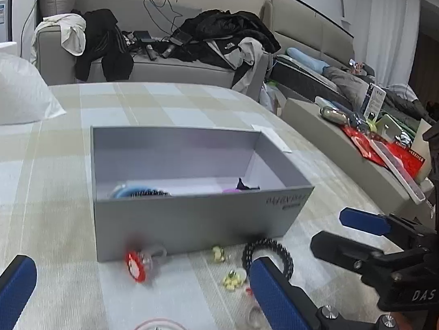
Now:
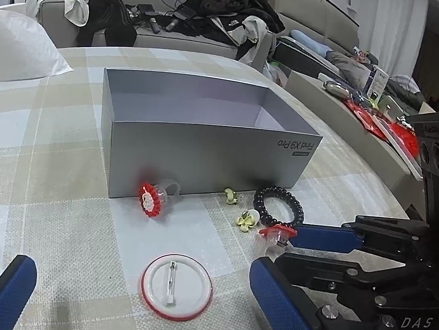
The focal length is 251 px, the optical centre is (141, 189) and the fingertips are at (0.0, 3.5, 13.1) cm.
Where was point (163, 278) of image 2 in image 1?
out of view
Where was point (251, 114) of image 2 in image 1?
[242, 162]
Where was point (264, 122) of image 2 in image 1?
[255, 170]
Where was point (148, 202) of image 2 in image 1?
[134, 269]
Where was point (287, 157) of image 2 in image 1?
[276, 212]
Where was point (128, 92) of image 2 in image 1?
[115, 151]
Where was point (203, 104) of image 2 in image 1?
[192, 157]
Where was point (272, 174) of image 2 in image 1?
[262, 227]
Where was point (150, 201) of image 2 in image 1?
[136, 269]
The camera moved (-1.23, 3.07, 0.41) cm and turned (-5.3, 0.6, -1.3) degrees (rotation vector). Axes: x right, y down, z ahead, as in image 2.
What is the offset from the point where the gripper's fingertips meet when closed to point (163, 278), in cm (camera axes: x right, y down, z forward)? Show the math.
In image 1: out of view, so can't triangulate
Depth ≈ 14.1 cm
Right of the camera ≈ 1.3 cm
Down from the camera ≈ 5.2 cm
From the fingertips = (right, down, depth) - fingertips = (1.3, 5.2, 14.1) - (0.0, 3.5, 13.1) = (1.3, 1.7, 1.0) cm
Between the fingers? no
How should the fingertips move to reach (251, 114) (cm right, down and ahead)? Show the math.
In image 1: (242, 162)
Lens distortion: too large to triangulate
Depth ≈ 26.1 cm
Right of the camera ≈ 12.7 cm
Down from the camera ≈ -8.6 cm
From the fingertips = (right, down, depth) - fingertips = (12.7, -8.6, 26.1) - (0.0, 3.5, 13.1) = (12.7, -12.1, 13.0) cm
Between the fingers? no
